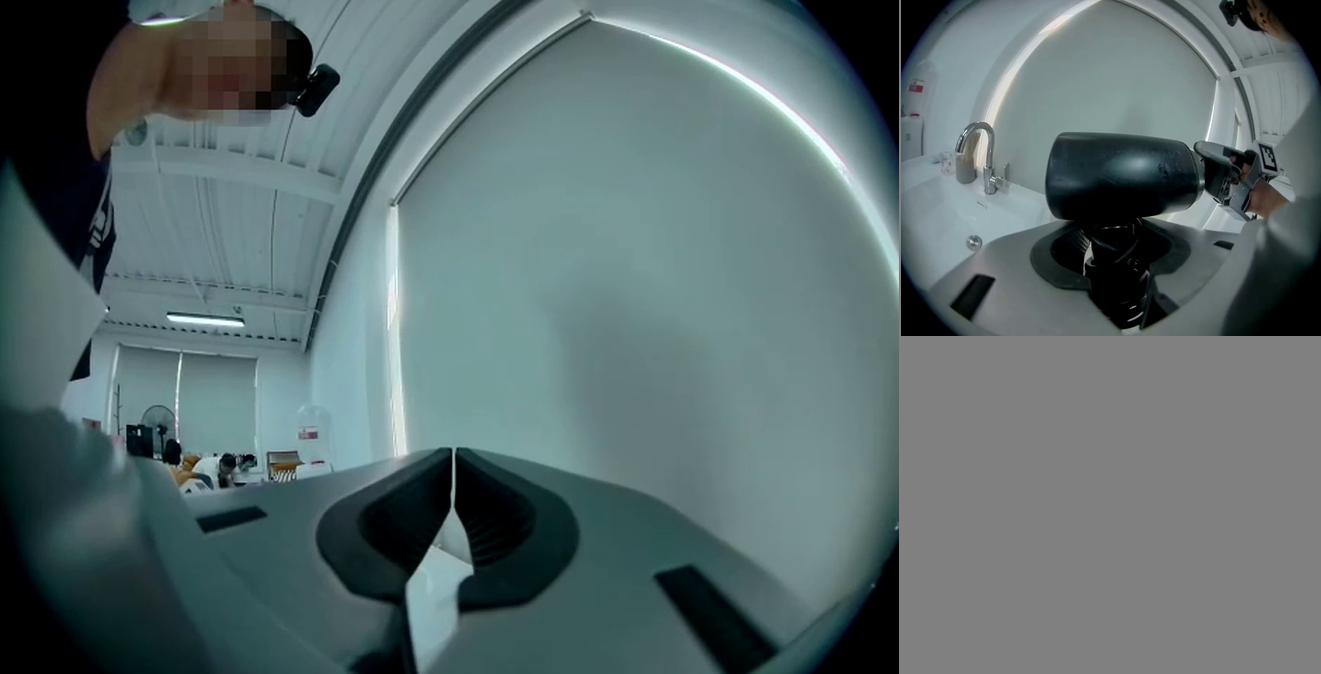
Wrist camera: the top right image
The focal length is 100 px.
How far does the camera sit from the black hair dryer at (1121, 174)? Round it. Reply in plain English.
7 centimeters, roughly.
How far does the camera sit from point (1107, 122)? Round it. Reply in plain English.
51 centimeters, roughly.
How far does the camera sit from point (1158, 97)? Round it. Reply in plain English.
55 centimeters, roughly.
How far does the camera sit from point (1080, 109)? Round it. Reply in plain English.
46 centimeters, roughly.
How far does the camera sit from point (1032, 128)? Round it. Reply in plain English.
42 centimeters, roughly.
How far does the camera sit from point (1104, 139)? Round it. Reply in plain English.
8 centimeters, roughly.
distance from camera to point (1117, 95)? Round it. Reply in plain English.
It's about 49 centimeters away.
